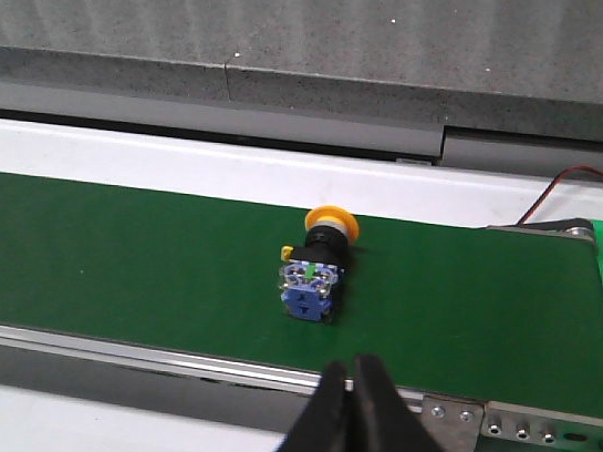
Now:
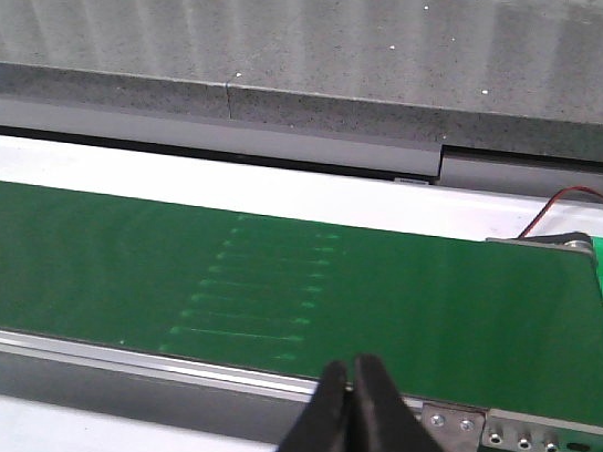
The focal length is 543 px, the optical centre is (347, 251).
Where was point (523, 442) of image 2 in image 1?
[522, 433]
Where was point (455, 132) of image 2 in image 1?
[457, 112]
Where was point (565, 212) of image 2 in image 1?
[569, 192]
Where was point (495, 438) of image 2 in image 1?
[494, 429]
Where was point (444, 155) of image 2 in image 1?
[446, 135]
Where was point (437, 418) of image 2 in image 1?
[438, 409]
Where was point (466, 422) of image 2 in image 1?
[466, 413]
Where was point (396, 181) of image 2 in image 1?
[398, 162]
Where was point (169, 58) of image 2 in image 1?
[166, 37]
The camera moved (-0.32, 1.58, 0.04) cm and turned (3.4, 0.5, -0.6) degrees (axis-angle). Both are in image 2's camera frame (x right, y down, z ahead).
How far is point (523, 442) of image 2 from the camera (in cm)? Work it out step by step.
Same point in image 1: (522, 433)
Lens distortion: small
Without the rotation = (522, 433) rotated by (-3.4, -0.5, 0.6) degrees = (518, 471)
Disparity in y = 471 - 442 = 29 px
Pixels from centre = 471 - 251 = 220 px
Depth = (focal length · move down - pixels from centre · move ahead) / disparity = (543 · 1.58 - 220 · 0.04) / 29 = (857.94 - 8.8) / 29 = 849.14 / 29 = 29.3 cm
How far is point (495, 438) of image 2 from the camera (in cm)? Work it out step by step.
Same point in image 1: (494, 429)
Lens distortion: small
Without the rotation = (494, 429) rotated by (-3.4, -0.5, 0.6) degrees = (490, 467)
Disparity in y = 467 - 438 = 29 px
Pixels from centre = 467 - 251 = 216 px
Depth = (focal length · move down - pixels from centre · move ahead) / disparity = (543 · 1.58 - 216 · 0.04) / 29 = (857.94 - 8.64) / 29 = 849.3 / 29 = 29.3 cm
